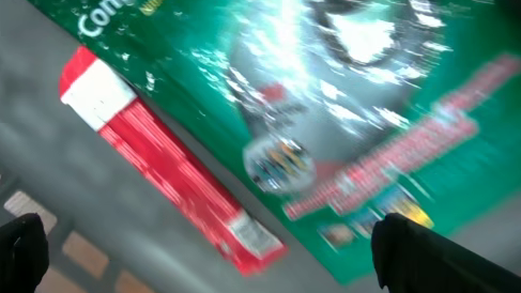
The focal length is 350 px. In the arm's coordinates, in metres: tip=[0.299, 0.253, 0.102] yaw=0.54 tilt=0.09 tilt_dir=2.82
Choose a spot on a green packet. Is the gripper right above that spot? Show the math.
Green packet: at (312, 33)
Where the gripper would land: (222, 121)
Gap right in the picture ≈ 0.038 m
Gap up in the picture ≈ 0.042 m
Picture right, in the arm's axes = (cos(yaw), sin(yaw)) = (cos(0.54), sin(0.54)) = (0.858, 0.514)
Picture up, in the arm's axes = (-sin(yaw), cos(yaw)) = (-0.514, 0.858)
Move = gap right × picture right + gap up × picture up = 0.038 × (0.858, 0.514) + 0.042 × (-0.514, 0.858) = (0.011, 0.056) m
Goal = tip + move = (0.299, 0.253) + (0.011, 0.056) = (0.310, 0.309) m
Length of the move = √(0.011² + 0.056²) = 0.057 m
Lined up (within 0.02 m)? 0.057 ≥ 0.02, so no
